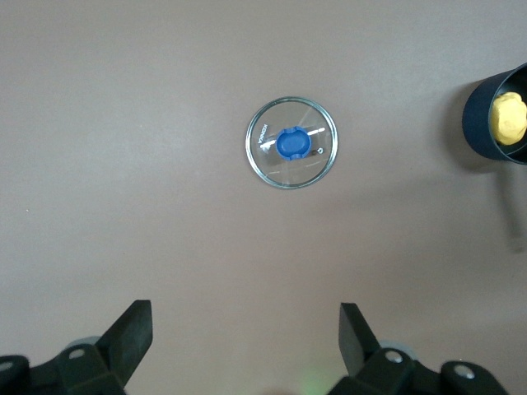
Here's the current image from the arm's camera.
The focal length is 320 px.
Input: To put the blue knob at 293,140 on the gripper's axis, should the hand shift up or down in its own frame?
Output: Up.
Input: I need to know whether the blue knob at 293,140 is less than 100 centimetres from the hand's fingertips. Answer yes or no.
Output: Yes.
